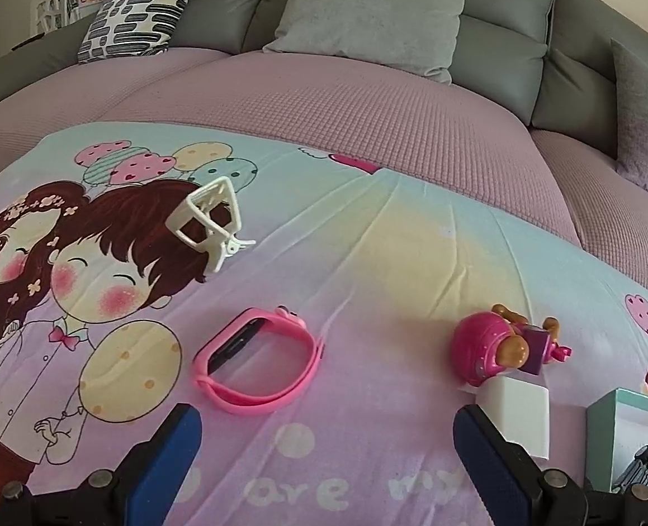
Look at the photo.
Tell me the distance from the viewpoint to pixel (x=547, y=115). 27.0 in from the camera.
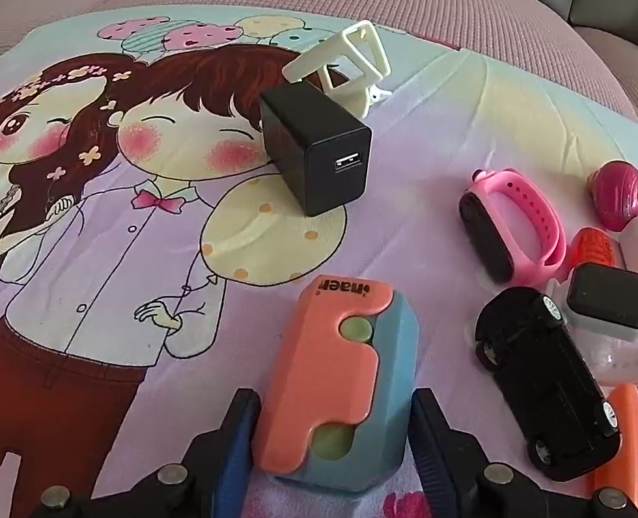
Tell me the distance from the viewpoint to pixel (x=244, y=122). 8.2 in from the camera.
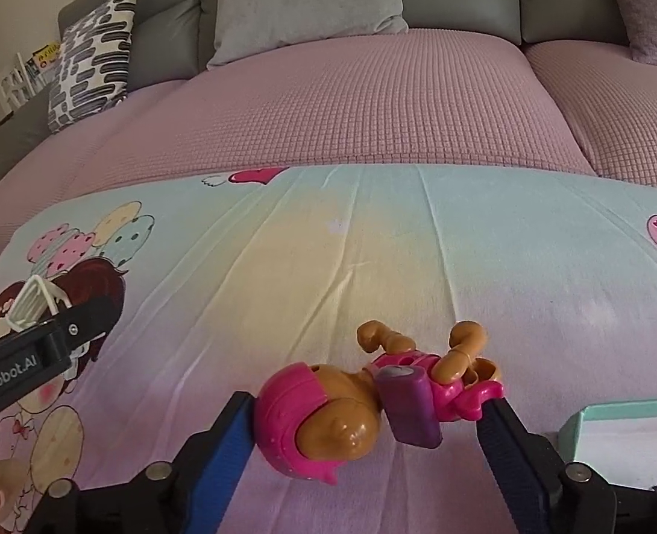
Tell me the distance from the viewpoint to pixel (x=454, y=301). 6.9 in from the camera.
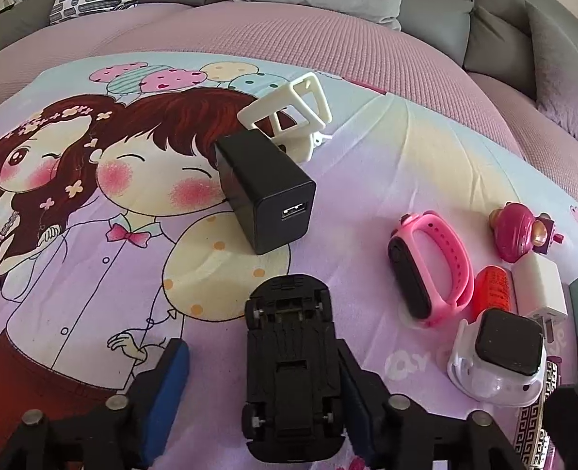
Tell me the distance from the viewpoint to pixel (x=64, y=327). 4.2 in from the camera.
